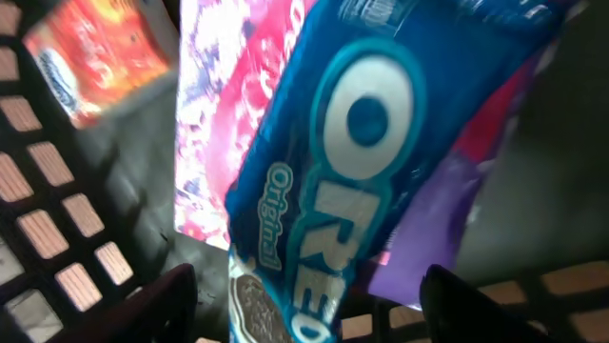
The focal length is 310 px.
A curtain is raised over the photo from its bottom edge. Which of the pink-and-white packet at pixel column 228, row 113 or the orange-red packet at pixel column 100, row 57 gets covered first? the pink-and-white packet
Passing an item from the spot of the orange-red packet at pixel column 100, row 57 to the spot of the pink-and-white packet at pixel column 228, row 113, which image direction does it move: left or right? right
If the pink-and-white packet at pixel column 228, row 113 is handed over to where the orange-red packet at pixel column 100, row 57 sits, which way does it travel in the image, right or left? left
